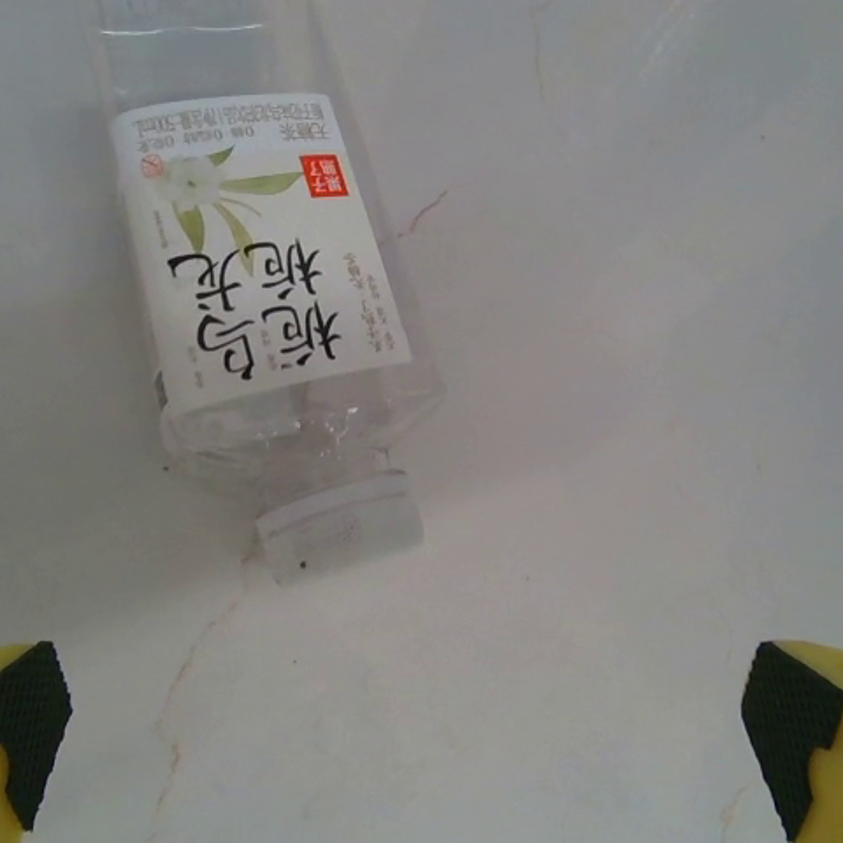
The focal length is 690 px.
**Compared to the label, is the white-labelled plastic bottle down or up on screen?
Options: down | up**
down

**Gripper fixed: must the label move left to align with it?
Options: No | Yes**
No

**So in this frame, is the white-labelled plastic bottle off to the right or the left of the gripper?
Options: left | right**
left

